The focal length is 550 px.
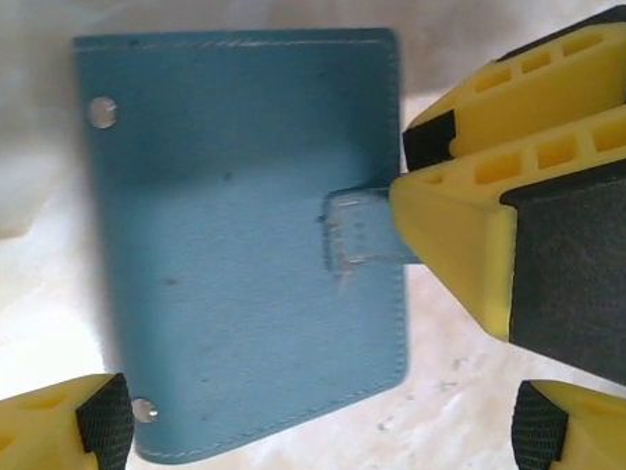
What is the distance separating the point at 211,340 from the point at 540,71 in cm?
10.7

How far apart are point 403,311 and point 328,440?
0.067 meters

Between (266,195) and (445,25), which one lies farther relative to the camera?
(445,25)

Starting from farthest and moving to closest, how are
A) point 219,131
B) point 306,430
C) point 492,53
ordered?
point 492,53
point 306,430
point 219,131

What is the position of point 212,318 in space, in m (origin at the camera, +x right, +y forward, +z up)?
(-0.024, 0.135, -0.020)

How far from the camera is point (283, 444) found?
0.618 feet

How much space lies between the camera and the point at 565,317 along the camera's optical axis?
0.110 meters

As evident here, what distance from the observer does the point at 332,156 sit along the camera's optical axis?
13.9cm

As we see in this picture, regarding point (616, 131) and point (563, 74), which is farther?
point (563, 74)

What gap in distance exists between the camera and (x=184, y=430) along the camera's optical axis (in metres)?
0.140

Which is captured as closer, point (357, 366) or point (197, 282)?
point (197, 282)

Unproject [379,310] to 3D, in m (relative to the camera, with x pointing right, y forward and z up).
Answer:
(0.019, 0.160, -0.022)

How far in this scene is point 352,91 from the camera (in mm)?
138

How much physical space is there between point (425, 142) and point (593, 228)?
6.5 centimetres

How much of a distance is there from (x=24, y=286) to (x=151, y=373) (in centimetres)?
3.6

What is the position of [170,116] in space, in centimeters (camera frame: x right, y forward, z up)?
(-3.1, 11.8, 2.6)

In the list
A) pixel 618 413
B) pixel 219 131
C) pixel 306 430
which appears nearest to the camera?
pixel 618 413

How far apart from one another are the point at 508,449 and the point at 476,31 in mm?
209

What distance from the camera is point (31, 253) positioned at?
12.8 cm

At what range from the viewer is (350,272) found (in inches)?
5.95

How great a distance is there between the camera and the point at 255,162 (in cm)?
13.0

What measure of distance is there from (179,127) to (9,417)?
66 mm

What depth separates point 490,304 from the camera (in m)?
0.115
